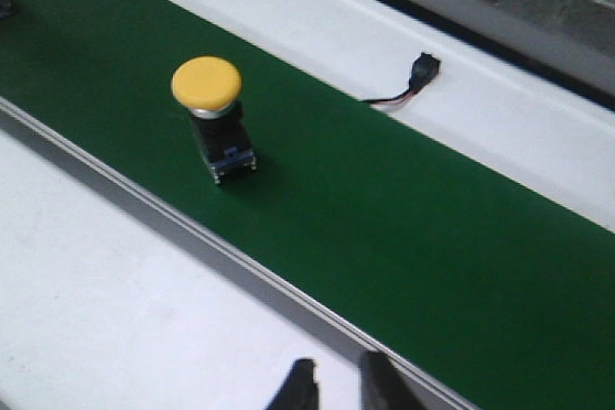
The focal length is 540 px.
### The green conveyor belt seen at (x=554, y=323) won't move. To reach it, does the yellow button seen at (x=206, y=83) go up or down in the image? Answer in JSON.
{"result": "down"}

### In comparison with the yellow button seen at (x=206, y=83), is the green conveyor belt seen at (x=554, y=323) positioned left or right in the photo? Answer in JSON.
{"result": "right"}

### Moving forward 18in, would the gripper's fingertips go farther than the yellow button seen at (x=206, y=83)? Answer in JSON.
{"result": true}

